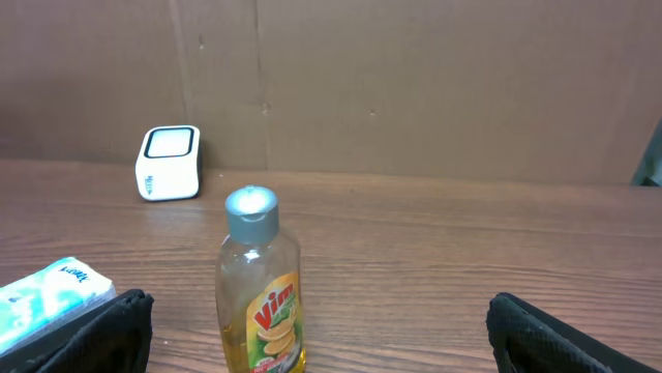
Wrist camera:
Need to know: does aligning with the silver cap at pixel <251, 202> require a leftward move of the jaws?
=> yes
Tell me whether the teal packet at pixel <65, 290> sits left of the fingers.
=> yes
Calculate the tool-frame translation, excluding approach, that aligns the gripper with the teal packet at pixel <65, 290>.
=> left by 15.9 cm / down by 7.0 cm
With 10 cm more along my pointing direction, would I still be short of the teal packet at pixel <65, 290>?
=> no
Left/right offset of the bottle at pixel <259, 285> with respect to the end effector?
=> left by 4.3 cm
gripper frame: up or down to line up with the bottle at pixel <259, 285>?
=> down
